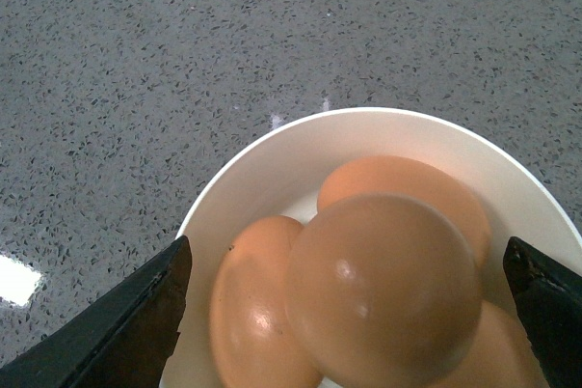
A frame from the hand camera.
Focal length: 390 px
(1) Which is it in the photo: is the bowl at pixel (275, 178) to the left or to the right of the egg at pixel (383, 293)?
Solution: Left.
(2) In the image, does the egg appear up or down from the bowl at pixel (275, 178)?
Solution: Down.
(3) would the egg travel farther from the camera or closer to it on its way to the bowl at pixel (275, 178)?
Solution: Farther.
